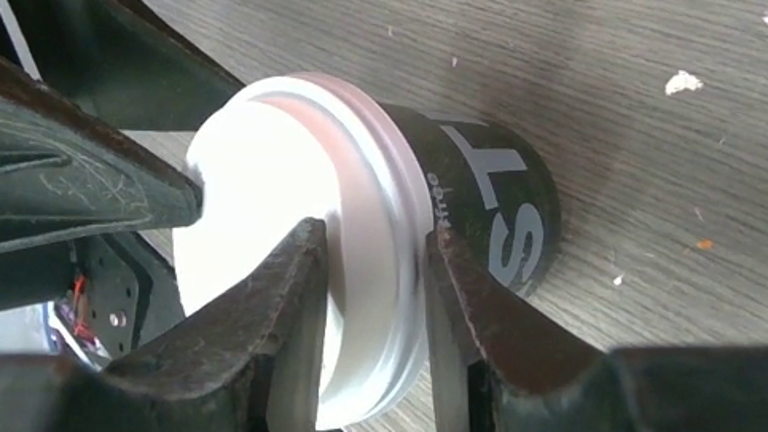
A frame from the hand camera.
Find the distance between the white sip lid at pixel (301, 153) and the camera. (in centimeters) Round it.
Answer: about 15 centimetres
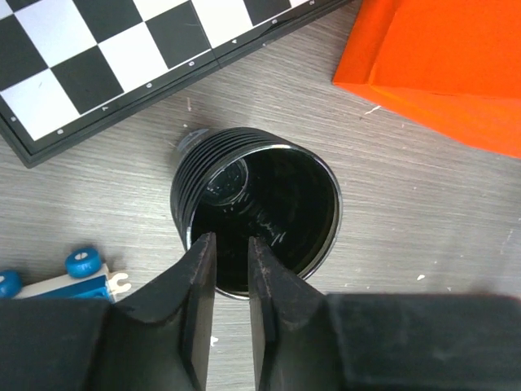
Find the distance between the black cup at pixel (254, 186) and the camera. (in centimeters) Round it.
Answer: about 27 centimetres
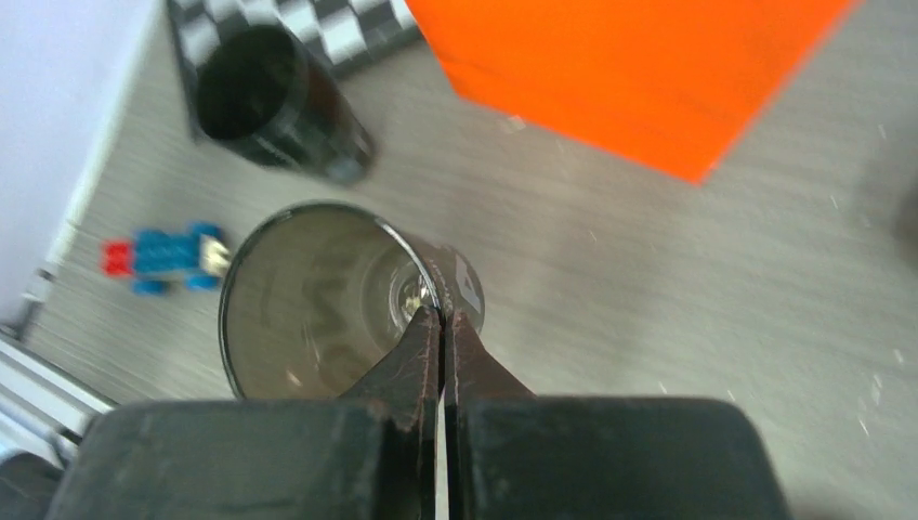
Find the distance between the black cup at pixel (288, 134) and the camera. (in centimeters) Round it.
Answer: about 30 centimetres
